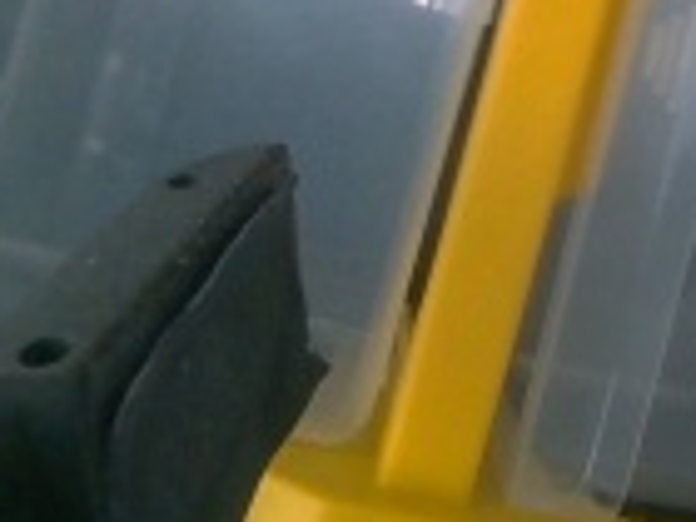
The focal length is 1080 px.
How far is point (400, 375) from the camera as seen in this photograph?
135 millimetres

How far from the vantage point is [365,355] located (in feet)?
0.450

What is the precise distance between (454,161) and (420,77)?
0.037 feet

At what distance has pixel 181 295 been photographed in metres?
0.082

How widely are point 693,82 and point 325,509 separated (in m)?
0.065

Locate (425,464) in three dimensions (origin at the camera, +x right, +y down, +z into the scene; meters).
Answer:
(0.010, 0.024, 0.132)

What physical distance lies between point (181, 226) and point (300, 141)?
0.164 ft

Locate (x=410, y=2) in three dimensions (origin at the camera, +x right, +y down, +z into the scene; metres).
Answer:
(0.008, -0.032, 0.134)

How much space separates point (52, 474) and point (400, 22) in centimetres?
7.8

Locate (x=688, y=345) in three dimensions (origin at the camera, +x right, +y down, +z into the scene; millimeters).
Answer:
(45, 12, 139)

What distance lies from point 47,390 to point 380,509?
2.54 inches

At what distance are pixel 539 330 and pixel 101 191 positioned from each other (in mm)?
53

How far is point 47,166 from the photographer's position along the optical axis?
138 millimetres

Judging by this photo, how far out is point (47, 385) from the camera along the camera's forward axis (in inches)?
2.78

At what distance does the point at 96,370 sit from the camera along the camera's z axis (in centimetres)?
7.2

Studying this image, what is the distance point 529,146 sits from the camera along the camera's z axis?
5.03 inches

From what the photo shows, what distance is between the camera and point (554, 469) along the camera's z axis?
130mm

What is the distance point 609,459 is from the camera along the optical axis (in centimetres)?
12.8
